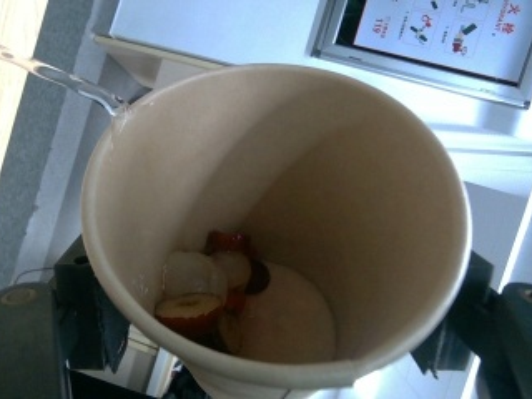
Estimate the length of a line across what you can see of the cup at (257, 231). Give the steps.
True span ≈ 7.0 cm
Opposite edges: (91, 264), (463, 192)
Span in pixels = √((463 - 91)² + (264 - 192)²) = 379 px
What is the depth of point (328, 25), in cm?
139.8
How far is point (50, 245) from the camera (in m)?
1.669
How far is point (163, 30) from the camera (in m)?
1.467
